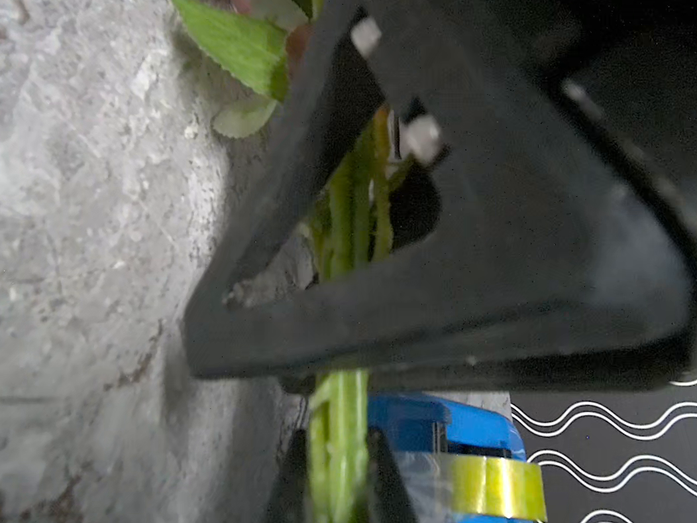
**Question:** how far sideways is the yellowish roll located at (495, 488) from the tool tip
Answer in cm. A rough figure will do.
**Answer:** 6 to the right

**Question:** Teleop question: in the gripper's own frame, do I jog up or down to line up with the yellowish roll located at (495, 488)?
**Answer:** down

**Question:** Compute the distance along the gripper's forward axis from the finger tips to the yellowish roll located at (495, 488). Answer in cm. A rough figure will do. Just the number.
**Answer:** 5

